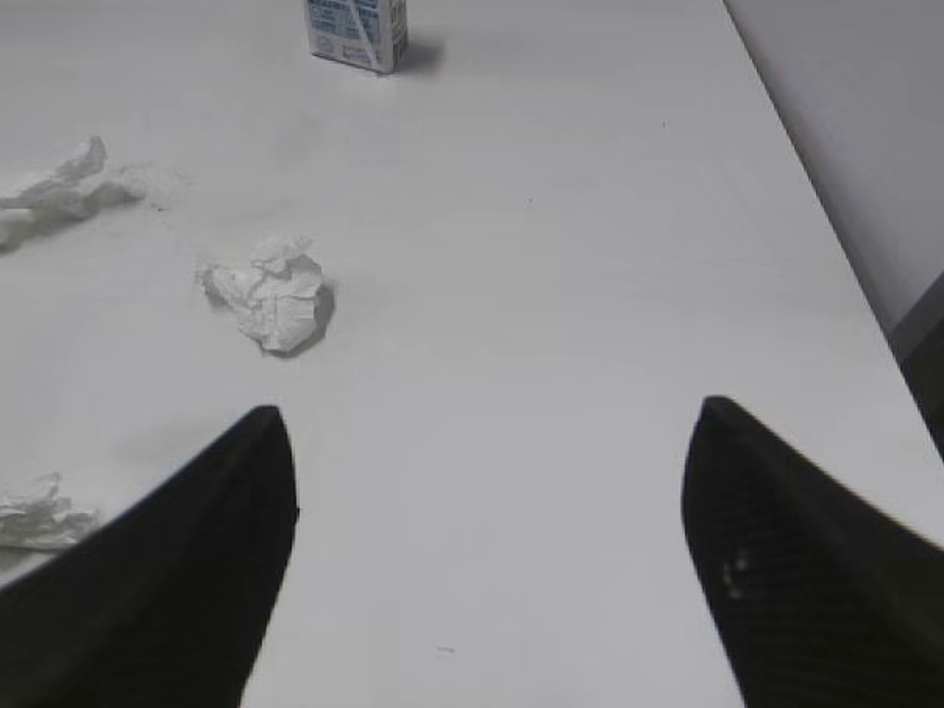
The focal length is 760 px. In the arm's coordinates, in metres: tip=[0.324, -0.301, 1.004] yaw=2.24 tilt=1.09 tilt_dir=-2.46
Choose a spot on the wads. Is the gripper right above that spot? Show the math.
Wads: pixel (31, 513)
Going straight down, the gripper lands: below the image
Error right in the image ~ -0.187 m
Error up in the image ~ 0.074 m
Image right, in the arm's axes = (cos(yaw), sin(yaw)) = (cos(2.24), sin(2.24)) = (-0.620, 0.784)
Image up, in the arm's axes = (-sin(yaw), cos(yaw)) = (-0.784, -0.620)
Move = error right * image right + error up * image up = -0.187 * (-0.620, 0.784) + 0.074 * (-0.784, -0.620) = (0.058, -0.192) m
Target = tip + move = (0.324, -0.301) + (0.058, -0.192) = (0.382, -0.493) m
Distance to move = sqrt(0.058**2 + (-0.192)**2) = 0.201 m
Lined up (within 0.02 m)? 0.201 >= 0.02, so no
